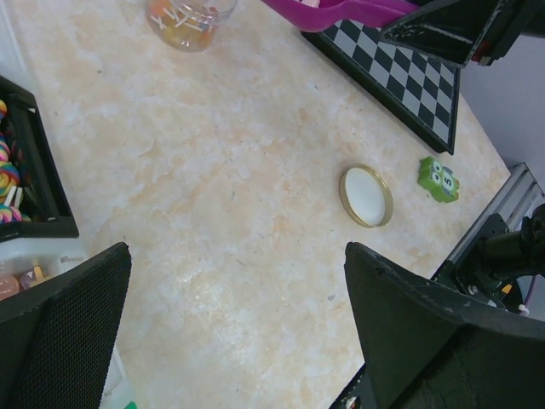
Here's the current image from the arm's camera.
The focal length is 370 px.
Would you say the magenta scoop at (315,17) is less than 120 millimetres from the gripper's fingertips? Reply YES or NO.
NO.
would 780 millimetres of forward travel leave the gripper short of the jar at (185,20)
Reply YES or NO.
NO.
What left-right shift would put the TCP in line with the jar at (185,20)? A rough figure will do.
Left by 56 millimetres.
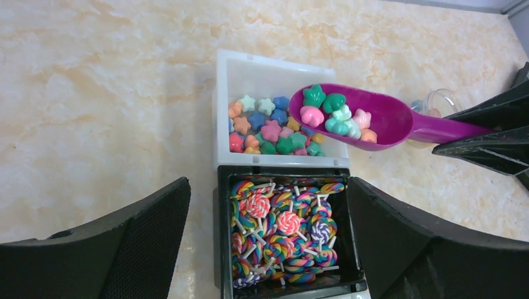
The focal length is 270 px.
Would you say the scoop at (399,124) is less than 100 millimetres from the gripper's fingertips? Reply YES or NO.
NO.
